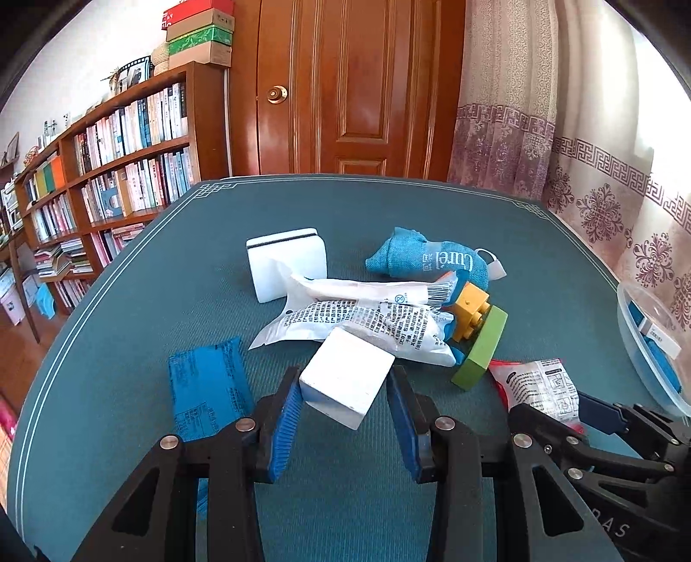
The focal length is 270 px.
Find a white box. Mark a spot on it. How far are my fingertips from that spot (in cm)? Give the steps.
Where the fingertips would meet: pixel (347, 373), depth ≈ 13.1 cm
White box: pixel (341, 381), depth ≈ 10.1 cm
Ahead = object depth - fingertip depth = 10.1 - 13.1 = -3.0 cm
Right of the fingertips ≈ -0.2 cm
Down from the fingertips ≈ -0.4 cm
Straight-line distance = √(ahead² + right² + down²) = √((-3.0)² + (-0.2)² + (-0.4)²) = 3.0 cm
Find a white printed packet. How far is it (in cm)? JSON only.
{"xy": [543, 385], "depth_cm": 12.8}
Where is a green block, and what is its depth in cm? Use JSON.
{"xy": [476, 363], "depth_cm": 14.0}
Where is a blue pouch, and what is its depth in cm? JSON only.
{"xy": [406, 256], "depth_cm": 21.0}
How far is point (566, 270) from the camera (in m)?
0.277
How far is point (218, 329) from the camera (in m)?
0.188
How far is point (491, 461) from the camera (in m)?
0.061
